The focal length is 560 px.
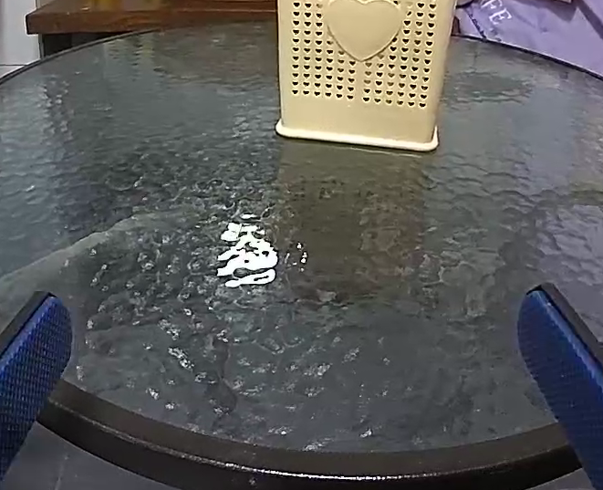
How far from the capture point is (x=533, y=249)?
0.333 m

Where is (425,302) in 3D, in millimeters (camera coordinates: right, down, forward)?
(65, 32, 292)

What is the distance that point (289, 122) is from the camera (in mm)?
450

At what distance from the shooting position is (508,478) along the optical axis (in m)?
0.206

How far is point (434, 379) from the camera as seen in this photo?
0.247 metres

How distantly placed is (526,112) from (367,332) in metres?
0.371

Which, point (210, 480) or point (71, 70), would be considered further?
point (71, 70)

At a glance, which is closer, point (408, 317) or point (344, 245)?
point (408, 317)

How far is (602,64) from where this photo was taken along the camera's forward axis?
81.6cm

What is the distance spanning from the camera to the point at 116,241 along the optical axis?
12.79 inches

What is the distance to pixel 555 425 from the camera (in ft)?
0.705

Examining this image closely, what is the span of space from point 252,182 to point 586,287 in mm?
233

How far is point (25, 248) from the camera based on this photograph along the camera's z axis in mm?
310

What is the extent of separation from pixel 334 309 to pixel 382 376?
50 millimetres

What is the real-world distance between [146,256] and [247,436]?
13.6 cm

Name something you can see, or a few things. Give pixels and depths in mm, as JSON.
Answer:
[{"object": "top-heavy utensil caddy", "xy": [357, 50], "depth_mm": 402}]

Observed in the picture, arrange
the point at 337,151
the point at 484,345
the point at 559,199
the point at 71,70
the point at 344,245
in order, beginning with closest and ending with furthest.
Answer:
the point at 484,345 < the point at 344,245 < the point at 559,199 < the point at 337,151 < the point at 71,70

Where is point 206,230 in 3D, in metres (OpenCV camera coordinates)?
(-0.058, -0.008, 0.340)
